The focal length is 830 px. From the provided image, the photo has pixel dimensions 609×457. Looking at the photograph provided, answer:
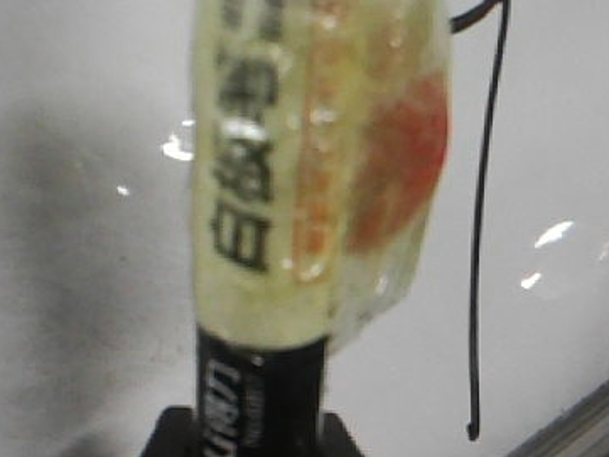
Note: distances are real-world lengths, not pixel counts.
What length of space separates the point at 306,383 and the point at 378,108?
2.7 cm

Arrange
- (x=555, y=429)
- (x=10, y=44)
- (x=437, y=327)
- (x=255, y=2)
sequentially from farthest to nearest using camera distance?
(x=555, y=429)
(x=437, y=327)
(x=10, y=44)
(x=255, y=2)

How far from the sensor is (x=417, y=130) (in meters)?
0.087

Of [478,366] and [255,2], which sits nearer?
[255,2]

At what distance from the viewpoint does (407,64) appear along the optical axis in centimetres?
8.2

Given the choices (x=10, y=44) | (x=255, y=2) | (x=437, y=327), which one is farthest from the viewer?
(x=437, y=327)

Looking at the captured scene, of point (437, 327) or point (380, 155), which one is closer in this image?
point (380, 155)

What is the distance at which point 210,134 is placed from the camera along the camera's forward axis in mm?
67

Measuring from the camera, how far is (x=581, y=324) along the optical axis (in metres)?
0.247

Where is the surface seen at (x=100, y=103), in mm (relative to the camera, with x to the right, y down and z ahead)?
(-32, -20, 130)

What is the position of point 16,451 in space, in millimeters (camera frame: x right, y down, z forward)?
(-47, 37, 134)

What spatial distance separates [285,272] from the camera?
0.070 m

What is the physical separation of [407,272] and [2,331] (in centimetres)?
6.7

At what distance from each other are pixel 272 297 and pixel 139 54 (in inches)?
2.91

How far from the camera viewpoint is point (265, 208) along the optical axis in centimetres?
6.8

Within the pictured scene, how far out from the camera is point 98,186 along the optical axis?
0.134 meters

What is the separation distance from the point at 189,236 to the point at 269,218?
3.27 inches

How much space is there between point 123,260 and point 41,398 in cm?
2.7

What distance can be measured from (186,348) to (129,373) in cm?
1.2

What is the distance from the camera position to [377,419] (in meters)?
0.190

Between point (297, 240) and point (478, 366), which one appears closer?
point (297, 240)

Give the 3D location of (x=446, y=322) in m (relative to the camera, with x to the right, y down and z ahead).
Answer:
(0.034, 0.023, 0.203)

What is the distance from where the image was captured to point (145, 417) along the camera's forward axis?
0.151 m
